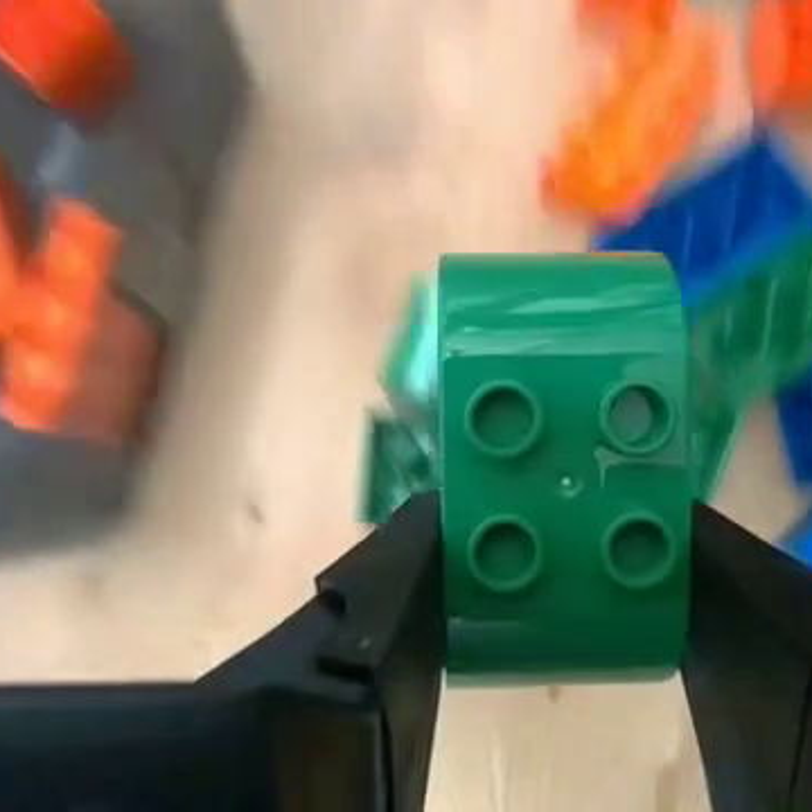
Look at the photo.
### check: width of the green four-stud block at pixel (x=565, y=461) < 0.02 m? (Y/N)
N

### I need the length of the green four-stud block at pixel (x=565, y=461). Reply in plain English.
Estimated 0.055 m.

